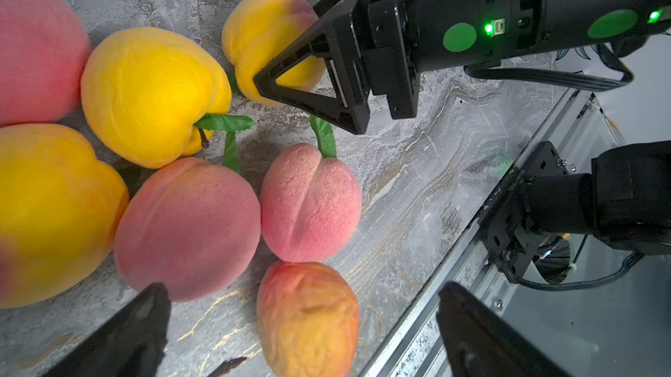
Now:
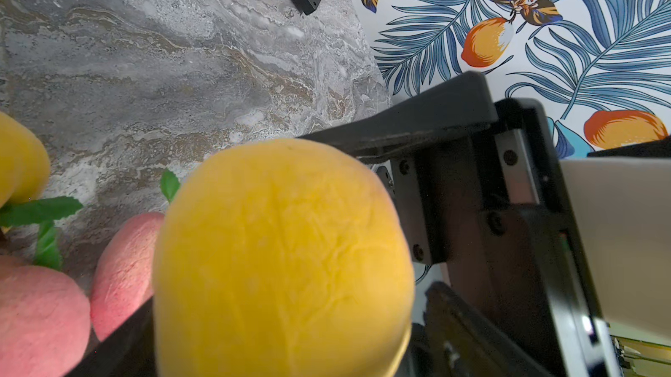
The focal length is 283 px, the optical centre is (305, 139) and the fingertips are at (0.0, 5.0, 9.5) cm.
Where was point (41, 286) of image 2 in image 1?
[230, 177]
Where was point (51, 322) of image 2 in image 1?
[238, 204]
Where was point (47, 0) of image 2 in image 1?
out of view
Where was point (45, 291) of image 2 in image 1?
[233, 181]
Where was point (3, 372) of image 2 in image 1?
[212, 228]
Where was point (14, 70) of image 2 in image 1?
[205, 32]
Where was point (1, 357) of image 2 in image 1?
[210, 217]
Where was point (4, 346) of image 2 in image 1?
[211, 209]
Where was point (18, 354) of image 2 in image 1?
[220, 219]
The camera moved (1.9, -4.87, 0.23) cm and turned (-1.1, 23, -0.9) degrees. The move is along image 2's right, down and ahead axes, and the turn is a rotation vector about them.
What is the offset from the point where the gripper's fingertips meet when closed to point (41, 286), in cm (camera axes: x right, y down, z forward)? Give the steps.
In image 1: (230, 177)
Lens distortion: small
Corrected for the turn = (230, 177) rotated by (1.1, -23, 0.9) degrees = (85, 177)
Parallax in y = 177 - 286 = -109 px
Pixels from centre = 177 - 139 = 38 px
Depth = (focal length × move down - pixels from centre × move ahead) / parallax = (283 × (-4.87) - 38 × 0.23) / (-109) = (-1378.21 - 8.74) / (-109) = -1386.95 / (-109) = 12.7 cm
Right of the camera ≈ -11.9 cm
Down from the camera ≈ 6.3 cm
From the fingertips = (right, down, depth) - fingertips = (-11.9, 6.3, 12.7) - (0.0, 5.0, 9.5) = (-11.9, 1.3, 3.2) cm
Between the fingers? no
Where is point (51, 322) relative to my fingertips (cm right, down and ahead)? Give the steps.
In image 1: (238, 204)
Lens distortion: small
Corrected for the turn = (238, 204) rotated by (1.1, -23, 0.9) degrees = (96, 209)
Parallax in y = 209 - 322 = -113 px
Pixels from centre = 209 - 139 = 70 px
Depth = (focal length × move down - pixels from centre × move ahead) / parallax = (283 × (-4.87) - 70 × 0.23) / (-113) = (-1378.21 - 16.1) / (-113) = -1394.31 / (-113) = 12.3 cm
Right of the camera ≈ -11.1 cm
Down from the camera ≈ 7.5 cm
From the fingertips = (right, down, depth) - fingertips = (-11.1, 7.5, 12.3) - (0.0, 5.0, 9.5) = (-11.1, 2.5, 2.8) cm
Between the fingers? no
